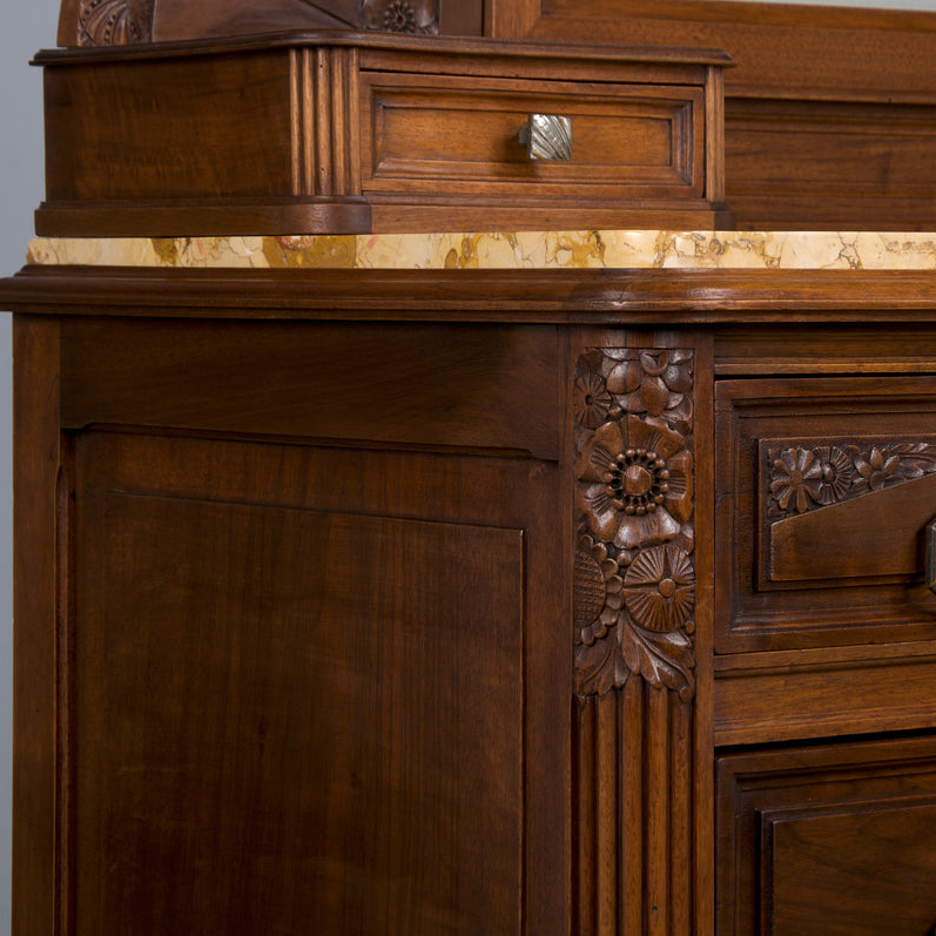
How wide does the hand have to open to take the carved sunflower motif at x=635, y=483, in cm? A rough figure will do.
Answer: ~6 cm
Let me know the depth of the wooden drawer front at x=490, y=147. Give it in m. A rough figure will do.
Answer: ~1.37 m
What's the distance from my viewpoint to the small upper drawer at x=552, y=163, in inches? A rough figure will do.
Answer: ~54 in
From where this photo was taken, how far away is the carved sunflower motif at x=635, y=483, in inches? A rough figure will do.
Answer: ~48 in
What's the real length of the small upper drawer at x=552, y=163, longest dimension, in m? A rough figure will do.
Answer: ~0.20 m
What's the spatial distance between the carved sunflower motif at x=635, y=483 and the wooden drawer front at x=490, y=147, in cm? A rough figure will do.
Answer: ~25 cm
